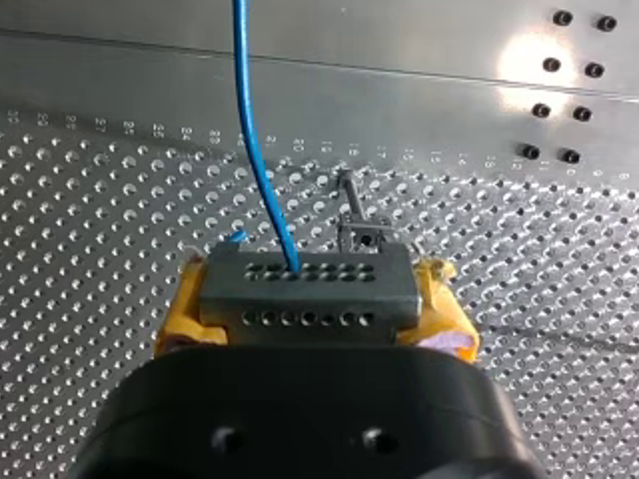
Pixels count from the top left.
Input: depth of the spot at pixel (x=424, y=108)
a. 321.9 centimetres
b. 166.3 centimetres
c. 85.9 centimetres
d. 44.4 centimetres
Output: d
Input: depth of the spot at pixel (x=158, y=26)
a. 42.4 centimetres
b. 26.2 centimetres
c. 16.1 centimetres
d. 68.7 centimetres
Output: a
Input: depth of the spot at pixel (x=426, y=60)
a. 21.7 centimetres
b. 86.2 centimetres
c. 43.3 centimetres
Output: c
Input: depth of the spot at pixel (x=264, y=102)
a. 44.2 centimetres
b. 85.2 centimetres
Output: a
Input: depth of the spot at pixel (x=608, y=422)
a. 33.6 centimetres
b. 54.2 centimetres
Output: b
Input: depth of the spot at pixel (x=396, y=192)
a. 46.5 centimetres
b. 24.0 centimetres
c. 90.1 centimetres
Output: a
